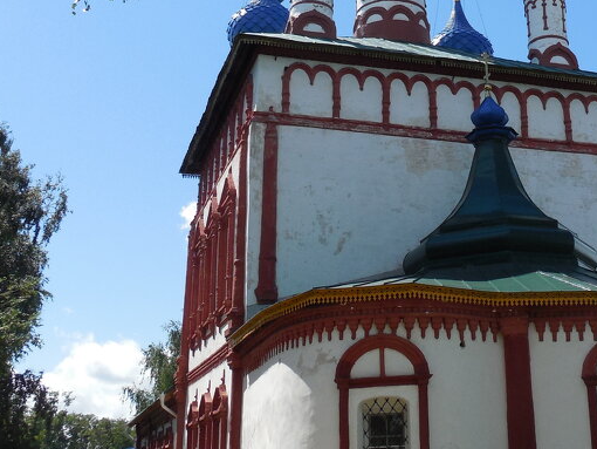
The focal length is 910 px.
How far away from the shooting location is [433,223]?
583 inches

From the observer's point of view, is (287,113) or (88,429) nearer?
(287,113)

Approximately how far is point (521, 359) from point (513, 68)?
6540mm

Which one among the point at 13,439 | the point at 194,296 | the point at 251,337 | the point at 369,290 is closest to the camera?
the point at 369,290

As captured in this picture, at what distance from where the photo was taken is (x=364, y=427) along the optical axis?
1097 centimetres

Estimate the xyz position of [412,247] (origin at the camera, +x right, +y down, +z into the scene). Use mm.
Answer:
(1824, 375, 14524)

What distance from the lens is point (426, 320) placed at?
431 inches

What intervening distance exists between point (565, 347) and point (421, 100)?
574 cm

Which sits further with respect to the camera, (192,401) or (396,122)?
(192,401)

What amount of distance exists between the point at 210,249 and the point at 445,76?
19.4 ft

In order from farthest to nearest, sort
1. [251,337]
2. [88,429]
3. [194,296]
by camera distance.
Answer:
[88,429] > [194,296] > [251,337]

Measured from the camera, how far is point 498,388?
11.0 metres

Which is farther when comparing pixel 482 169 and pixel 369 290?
pixel 482 169

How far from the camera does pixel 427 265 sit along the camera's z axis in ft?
42.7

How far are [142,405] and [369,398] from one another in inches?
1258

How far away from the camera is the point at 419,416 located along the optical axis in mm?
10744

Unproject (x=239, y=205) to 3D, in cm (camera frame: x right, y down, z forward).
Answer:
(-92, -31, 1475)

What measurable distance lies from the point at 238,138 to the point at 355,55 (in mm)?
2488

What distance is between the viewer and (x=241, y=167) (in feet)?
48.9

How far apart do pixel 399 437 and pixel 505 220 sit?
357cm

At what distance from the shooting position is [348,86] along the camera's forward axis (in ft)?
49.3

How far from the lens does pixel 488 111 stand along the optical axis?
1411 cm

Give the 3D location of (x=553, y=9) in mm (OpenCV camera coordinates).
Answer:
(5656, -4753, 19488)
